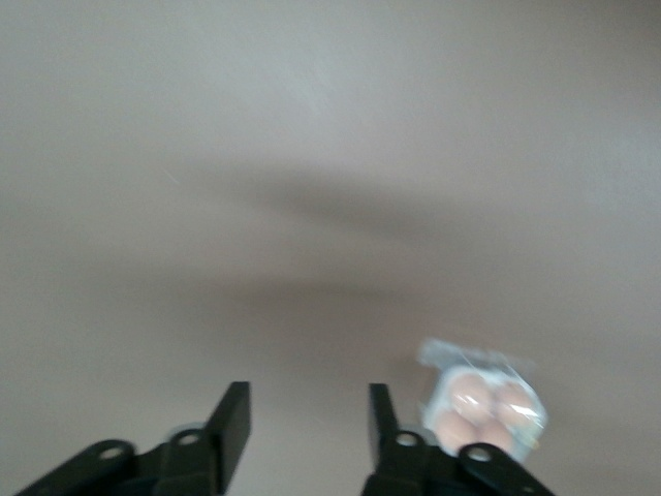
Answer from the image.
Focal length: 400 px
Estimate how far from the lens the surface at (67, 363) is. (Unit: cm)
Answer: ~43.2 centimeters.
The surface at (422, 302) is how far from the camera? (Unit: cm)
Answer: ~42.3 centimeters.
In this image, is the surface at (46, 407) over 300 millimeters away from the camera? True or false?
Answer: True.
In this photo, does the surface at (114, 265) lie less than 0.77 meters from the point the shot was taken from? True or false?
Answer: True.
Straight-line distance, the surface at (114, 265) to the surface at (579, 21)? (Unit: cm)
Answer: ~48.7 centimeters.
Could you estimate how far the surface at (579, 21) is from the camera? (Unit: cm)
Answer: ~34.5 centimeters.
